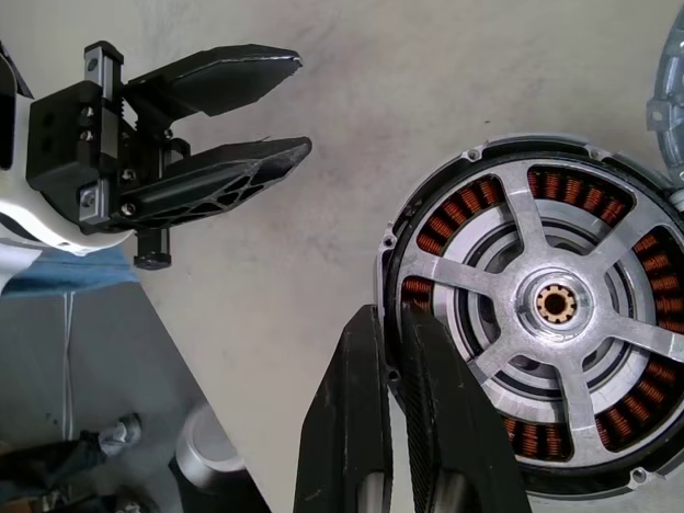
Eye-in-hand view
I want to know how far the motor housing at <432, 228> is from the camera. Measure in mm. about 102 mm
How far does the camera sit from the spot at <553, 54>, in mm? about 166 mm
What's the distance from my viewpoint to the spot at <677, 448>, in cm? about 8.7 cm
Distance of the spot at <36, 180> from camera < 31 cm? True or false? true
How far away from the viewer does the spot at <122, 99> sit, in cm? about 16.9 cm
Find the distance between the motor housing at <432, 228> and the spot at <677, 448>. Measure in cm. about 6.7 cm
